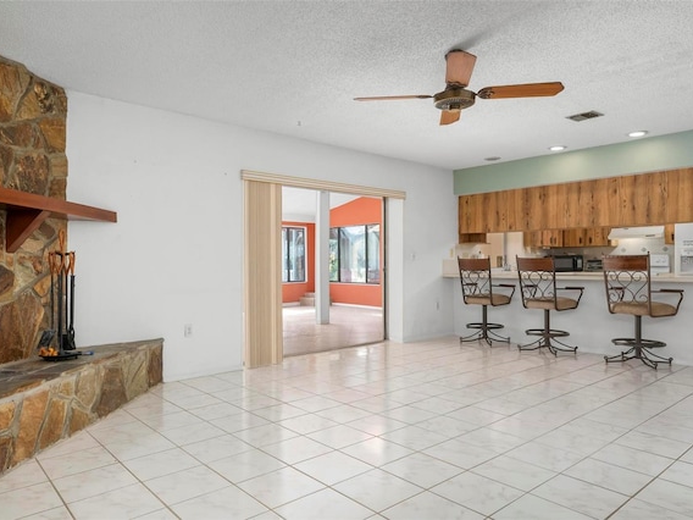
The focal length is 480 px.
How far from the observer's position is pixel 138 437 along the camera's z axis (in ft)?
9.56

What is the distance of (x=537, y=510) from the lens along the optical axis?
2088 mm

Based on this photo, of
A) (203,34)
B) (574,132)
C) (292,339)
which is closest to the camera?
(203,34)

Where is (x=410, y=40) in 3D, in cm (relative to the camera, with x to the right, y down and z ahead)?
(39, -135, 297)

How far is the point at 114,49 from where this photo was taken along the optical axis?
3.04 metres

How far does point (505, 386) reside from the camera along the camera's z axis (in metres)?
4.19

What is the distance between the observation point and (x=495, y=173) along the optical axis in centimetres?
675

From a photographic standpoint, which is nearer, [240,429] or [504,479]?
[504,479]

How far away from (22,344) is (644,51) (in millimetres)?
4590

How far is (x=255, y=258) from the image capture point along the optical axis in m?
4.94

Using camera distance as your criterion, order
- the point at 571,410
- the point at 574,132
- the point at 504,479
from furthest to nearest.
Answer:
the point at 574,132, the point at 571,410, the point at 504,479

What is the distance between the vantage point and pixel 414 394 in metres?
3.92

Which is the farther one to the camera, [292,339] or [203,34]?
[292,339]

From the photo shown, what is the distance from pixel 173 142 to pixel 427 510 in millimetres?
3666

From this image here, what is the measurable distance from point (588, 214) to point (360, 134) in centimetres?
310

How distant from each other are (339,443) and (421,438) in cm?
50

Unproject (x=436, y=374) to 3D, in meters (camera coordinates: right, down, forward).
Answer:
(0.86, 1.10, 4.63)

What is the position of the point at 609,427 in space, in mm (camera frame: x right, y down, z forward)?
(1696, 1083, 3142)

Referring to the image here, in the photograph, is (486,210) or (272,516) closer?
(272,516)

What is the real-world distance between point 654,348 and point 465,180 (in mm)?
3233

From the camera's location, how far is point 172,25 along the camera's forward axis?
9.02 feet

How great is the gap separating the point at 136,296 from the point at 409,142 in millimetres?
3322

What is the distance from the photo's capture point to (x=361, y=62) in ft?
10.8
